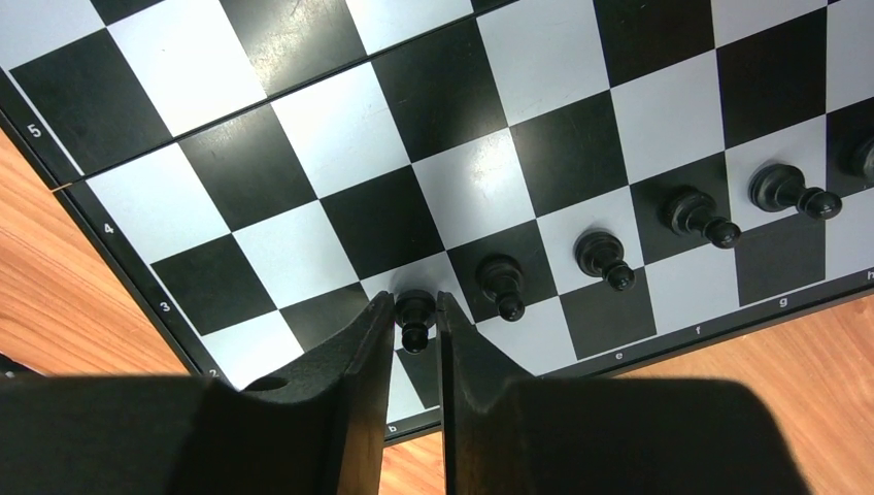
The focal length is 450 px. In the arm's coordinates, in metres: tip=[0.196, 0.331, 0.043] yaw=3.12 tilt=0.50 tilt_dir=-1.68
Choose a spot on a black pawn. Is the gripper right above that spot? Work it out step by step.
Black pawn: pixel (778, 190)
Where the gripper would land: (415, 303)
Offset right in the picture ≈ 0.115 m
Offset up in the picture ≈ 0.038 m
Picture right, in the arm's axes = (cos(yaw), sin(yaw)) = (cos(3.12), sin(3.12)) = (-1.000, 0.022)
Picture up, in the arm's axes = (-sin(yaw), cos(yaw)) = (-0.022, -1.000)
Move = offset right × picture right + offset up × picture up = 0.115 × (-1.000, 0.022) + 0.038 × (-0.022, -1.000) = (-0.116, -0.035) m
Target = tip + move = (0.196, 0.331) + (-0.116, -0.035) = (0.080, 0.296) m
Distance to move = √((-0.116)² + (-0.035)²) = 0.121 m
Lined up (within 0.02 m)? 0.121 ≥ 0.02, so no
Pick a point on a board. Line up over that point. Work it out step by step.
Board: pixel (296, 154)
Where the gripper would land: (415, 303)
Offset right in the picture ≈ -0.035 m
Offset up in the picture ≈ 0.049 m
Picture right, in the arm's axes = (cos(yaw), sin(yaw)) = (cos(3.12), sin(3.12)) = (-1.000, 0.022)
Picture up, in the arm's axes = (-sin(yaw), cos(yaw)) = (-0.022, -1.000)
Move = offset right × picture right + offset up × picture up = -0.035 × (-1.000, 0.022) + 0.049 × (-0.022, -1.000) = (0.034, -0.050) m
Target = tip + move = (0.196, 0.331) + (0.034, -0.050) = (0.230, 0.281) m
Distance to move = √(0.034² + (-0.050)²) = 0.060 m
Already lined up (within 0.02 m)? 0.060 ≥ 0.02, so no
